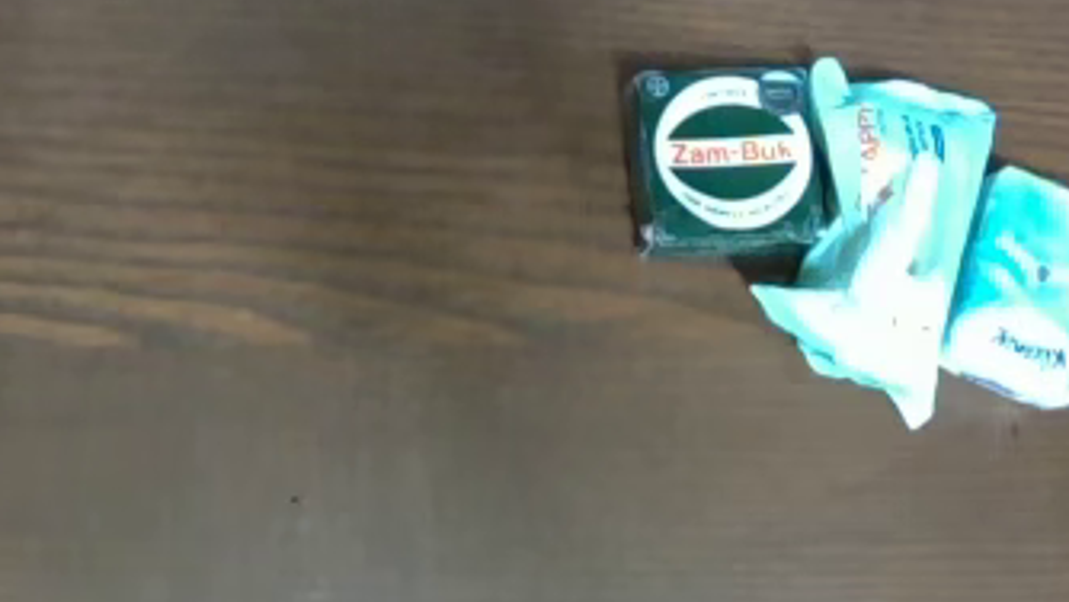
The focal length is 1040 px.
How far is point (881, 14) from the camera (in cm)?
40.4
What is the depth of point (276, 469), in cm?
35.5
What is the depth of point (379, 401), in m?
0.362
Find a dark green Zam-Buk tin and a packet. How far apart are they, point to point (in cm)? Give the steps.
Dark green Zam-Buk tin: pixel (731, 193), depth ~ 36.0 cm
Packet: pixel (1051, 232), depth ~ 36.4 cm
Difference across the image ~ 11.5 cm
Depth difference = 36.4 - 36.0 = 0.4 cm
Total distance = sqrt(difference across the image**2 + depth difference**2) = sqrt(11.5**2 + 0.4**2) = 11.5 cm
